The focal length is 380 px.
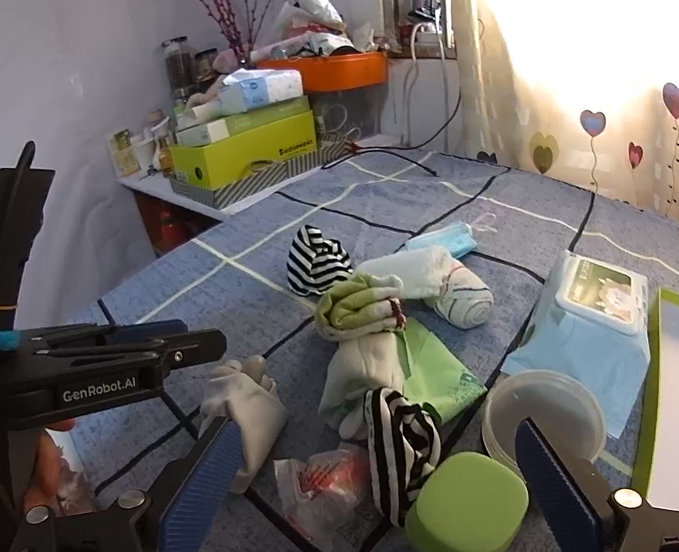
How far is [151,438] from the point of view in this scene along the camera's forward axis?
0.245m

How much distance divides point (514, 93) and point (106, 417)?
2.472ft

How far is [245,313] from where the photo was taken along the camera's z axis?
0.359 metres

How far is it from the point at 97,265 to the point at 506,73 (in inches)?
48.85

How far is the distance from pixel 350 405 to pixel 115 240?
115.0 centimetres

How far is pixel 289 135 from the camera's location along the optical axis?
2.382 ft

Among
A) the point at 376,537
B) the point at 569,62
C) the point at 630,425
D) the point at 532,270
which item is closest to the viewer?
the point at 376,537

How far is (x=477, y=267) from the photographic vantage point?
0.369 m

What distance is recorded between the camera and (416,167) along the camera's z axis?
637mm

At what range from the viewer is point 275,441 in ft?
0.781

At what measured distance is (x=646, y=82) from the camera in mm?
420

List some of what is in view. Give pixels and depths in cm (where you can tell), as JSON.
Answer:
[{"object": "red-and-white packet", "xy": [322, 481], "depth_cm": 17.3}, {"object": "clear plastic tub", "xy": [548, 408]}, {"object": "striped sock", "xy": [405, 451], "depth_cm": 17.5}, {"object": "blue face mask", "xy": [448, 241]}, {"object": "grey sock", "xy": [247, 414], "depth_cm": 21.1}, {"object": "green rounded box", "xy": [466, 518], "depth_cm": 12.9}]

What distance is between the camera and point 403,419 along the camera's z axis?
19.6cm

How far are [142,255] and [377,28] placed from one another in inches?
39.22

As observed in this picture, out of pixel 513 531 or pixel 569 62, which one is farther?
pixel 569 62

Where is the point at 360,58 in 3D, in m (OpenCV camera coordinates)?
(0.033, -0.467, 0.705)

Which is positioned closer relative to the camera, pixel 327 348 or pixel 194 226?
pixel 327 348

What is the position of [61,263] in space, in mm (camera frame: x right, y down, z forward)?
(-892, -67, 958)
